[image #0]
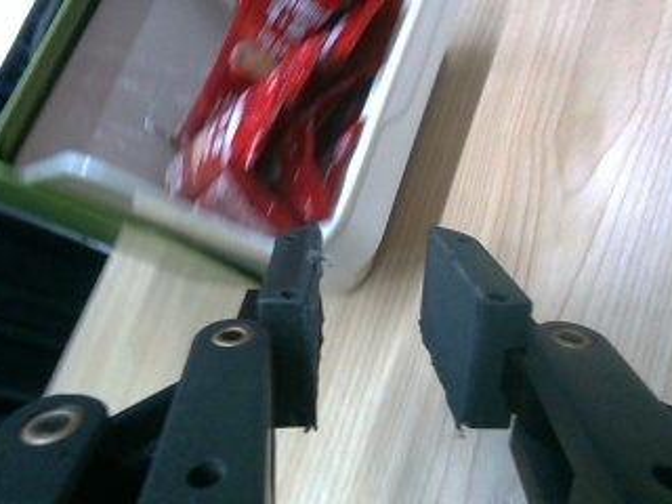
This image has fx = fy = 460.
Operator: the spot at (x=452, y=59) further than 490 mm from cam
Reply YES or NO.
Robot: NO
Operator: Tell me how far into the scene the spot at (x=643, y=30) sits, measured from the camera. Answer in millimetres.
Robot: 140 mm
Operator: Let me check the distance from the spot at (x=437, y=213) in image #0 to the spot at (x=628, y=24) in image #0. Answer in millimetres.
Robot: 84 mm
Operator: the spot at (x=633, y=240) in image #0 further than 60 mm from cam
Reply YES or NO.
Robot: YES
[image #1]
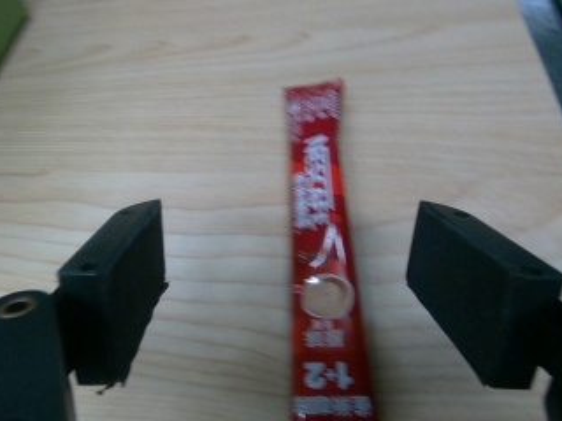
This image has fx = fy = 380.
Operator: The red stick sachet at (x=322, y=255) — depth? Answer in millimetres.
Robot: 128 mm
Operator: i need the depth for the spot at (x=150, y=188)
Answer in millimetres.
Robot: 164 mm
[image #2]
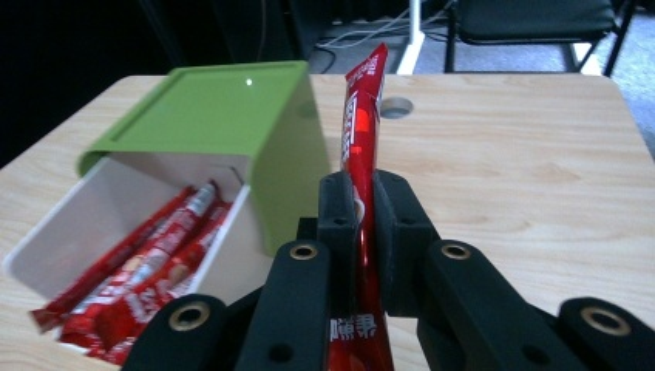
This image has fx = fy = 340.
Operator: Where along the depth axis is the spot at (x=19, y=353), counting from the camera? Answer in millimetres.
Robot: 284 mm
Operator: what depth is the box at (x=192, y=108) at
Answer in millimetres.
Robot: 268 mm
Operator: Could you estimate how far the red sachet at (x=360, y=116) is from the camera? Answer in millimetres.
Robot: 143 mm
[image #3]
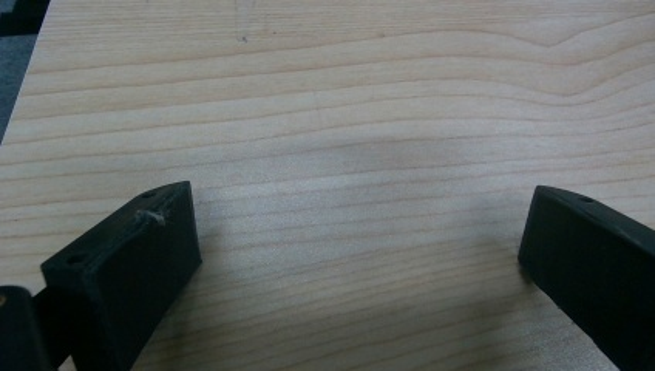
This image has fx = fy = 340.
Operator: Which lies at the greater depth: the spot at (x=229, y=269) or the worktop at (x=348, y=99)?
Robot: The worktop at (x=348, y=99)
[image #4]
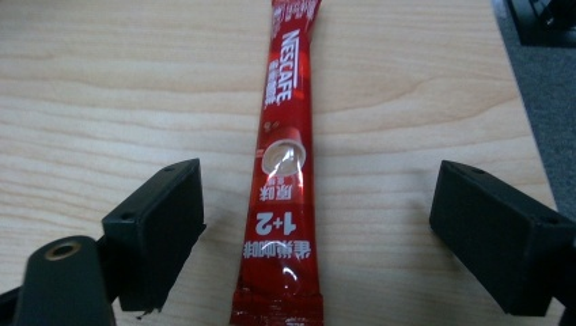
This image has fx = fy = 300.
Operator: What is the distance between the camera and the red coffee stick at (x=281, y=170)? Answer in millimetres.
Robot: 102 mm
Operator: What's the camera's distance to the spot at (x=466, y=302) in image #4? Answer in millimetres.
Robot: 90 mm
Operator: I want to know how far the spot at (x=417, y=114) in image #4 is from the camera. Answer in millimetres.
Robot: 125 mm
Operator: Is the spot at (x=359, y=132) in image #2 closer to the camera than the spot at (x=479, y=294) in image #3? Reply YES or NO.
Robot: NO
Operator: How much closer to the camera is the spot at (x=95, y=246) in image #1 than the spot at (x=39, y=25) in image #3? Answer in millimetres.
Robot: 69 mm
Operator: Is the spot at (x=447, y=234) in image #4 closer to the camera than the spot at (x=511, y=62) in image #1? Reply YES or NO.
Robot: YES
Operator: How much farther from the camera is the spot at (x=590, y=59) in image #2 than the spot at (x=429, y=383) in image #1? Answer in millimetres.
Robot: 1132 mm
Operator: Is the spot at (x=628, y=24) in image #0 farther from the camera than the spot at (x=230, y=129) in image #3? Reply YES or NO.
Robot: YES
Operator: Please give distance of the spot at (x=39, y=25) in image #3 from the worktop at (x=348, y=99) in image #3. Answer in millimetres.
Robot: 137 mm
